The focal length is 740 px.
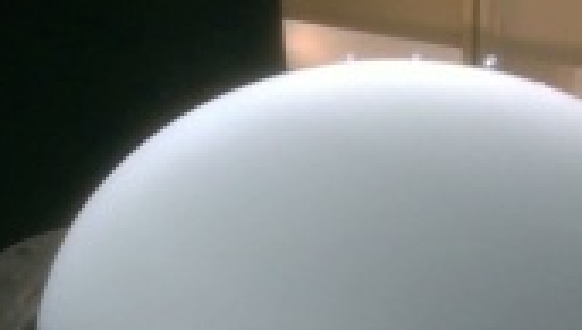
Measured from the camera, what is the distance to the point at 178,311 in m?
0.068

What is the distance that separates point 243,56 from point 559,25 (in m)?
0.727

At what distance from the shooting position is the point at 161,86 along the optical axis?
4.904 feet

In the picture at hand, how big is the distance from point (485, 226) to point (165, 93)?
1.476m

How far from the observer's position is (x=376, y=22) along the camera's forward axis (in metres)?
1.939

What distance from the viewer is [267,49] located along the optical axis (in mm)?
1500

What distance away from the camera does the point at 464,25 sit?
1.793 m

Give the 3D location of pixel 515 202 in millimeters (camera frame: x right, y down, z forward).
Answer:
(20, 3, 67)

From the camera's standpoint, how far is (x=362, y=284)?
6.6 centimetres

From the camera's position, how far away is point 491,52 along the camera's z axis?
180.3cm

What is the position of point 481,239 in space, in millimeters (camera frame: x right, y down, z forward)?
(17, 7, 66)

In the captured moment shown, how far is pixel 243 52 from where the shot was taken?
1.495 meters

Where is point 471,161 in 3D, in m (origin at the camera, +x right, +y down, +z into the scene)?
(0.017, 0.000, 0.069)

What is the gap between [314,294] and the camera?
0.066 metres
